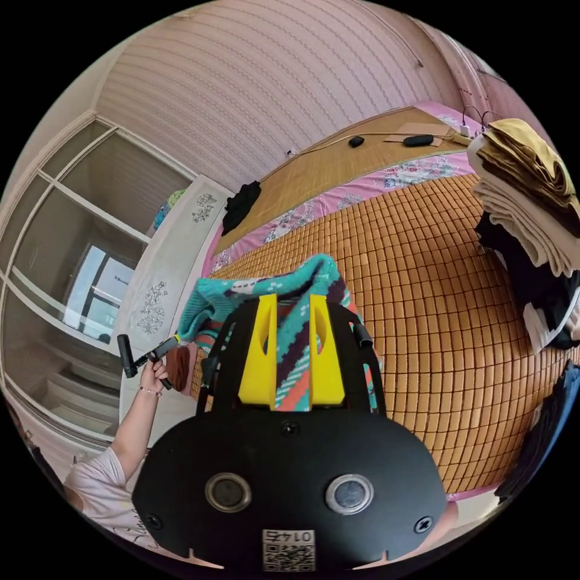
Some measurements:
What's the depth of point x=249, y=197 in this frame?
137 cm

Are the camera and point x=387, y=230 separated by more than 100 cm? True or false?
False

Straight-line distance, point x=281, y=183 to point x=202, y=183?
102 cm

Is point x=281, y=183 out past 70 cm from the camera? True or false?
True

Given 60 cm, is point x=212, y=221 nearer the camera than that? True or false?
False

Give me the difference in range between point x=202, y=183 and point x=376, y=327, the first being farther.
111 cm

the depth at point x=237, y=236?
123 cm

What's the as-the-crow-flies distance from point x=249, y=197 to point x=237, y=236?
46 cm

